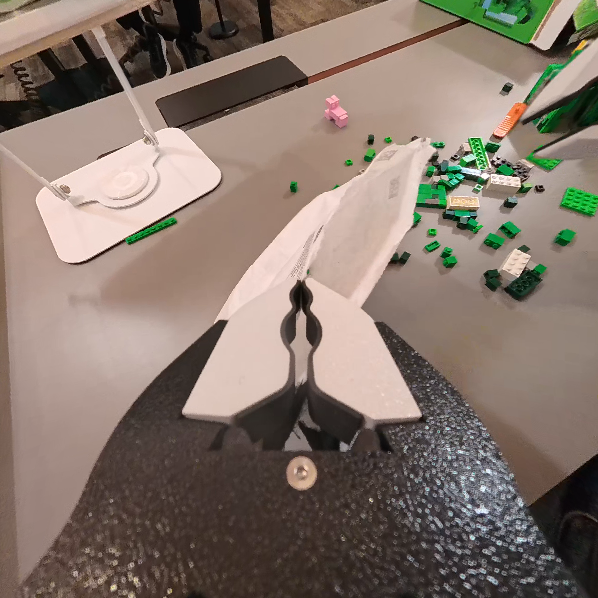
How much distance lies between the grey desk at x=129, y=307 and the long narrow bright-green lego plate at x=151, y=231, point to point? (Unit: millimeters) 101
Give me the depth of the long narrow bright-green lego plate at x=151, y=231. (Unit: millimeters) 312
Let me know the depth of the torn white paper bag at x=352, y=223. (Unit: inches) 5.3
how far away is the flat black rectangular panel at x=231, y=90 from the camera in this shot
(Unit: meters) 0.435
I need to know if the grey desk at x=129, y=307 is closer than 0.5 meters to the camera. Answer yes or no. Yes
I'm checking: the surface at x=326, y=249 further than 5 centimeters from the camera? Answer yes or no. Yes
